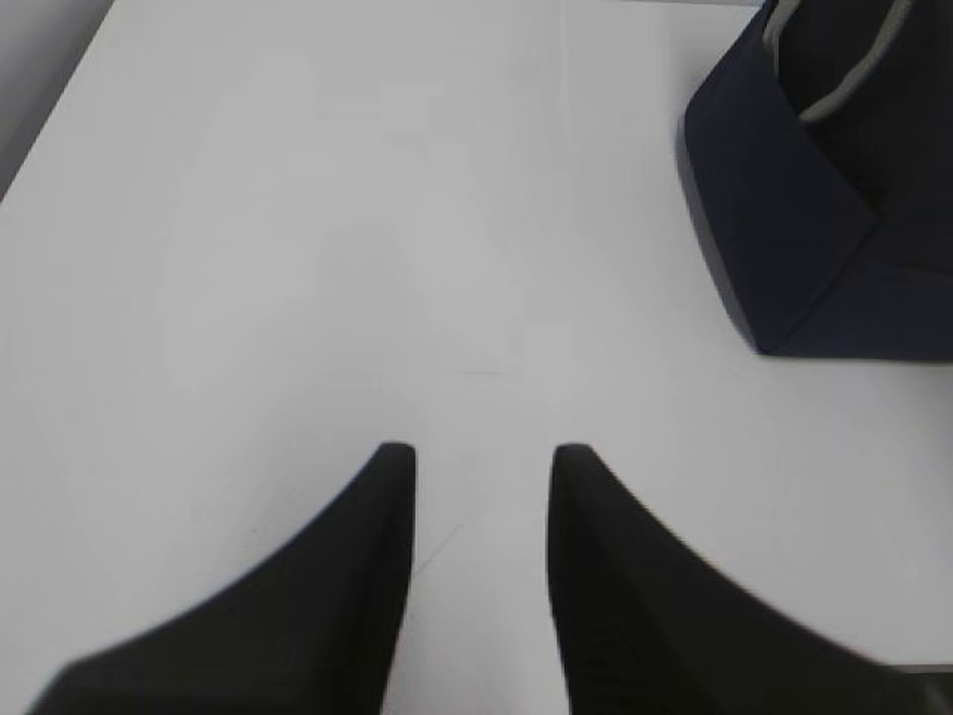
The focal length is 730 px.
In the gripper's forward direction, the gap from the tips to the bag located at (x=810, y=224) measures 28cm.
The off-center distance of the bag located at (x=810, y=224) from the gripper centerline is 17cm right.
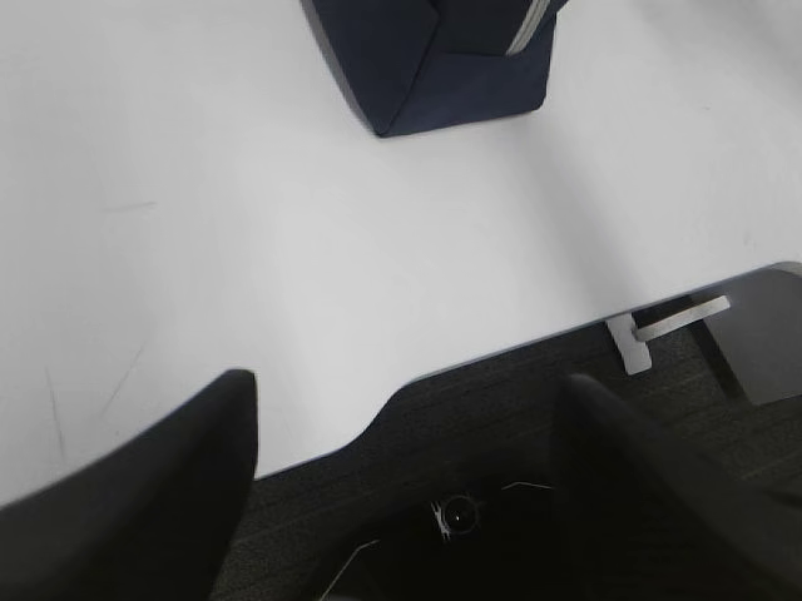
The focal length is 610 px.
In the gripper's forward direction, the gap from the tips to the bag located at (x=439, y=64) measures 29cm.
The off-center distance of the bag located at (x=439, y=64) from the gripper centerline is 2cm right.
